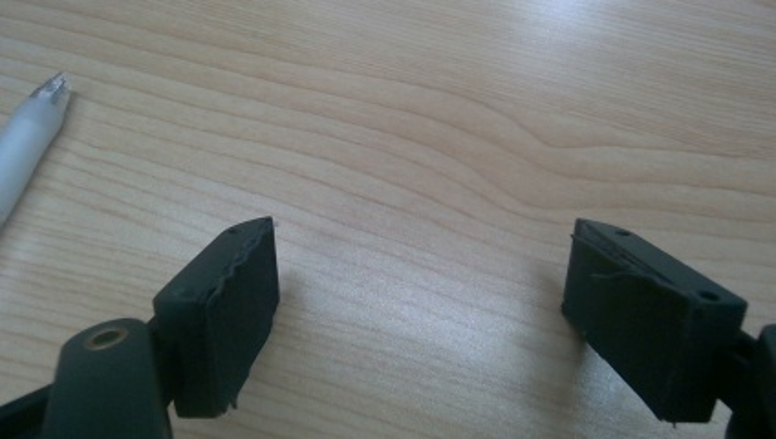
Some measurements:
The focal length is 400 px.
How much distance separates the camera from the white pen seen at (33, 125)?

4.8 inches

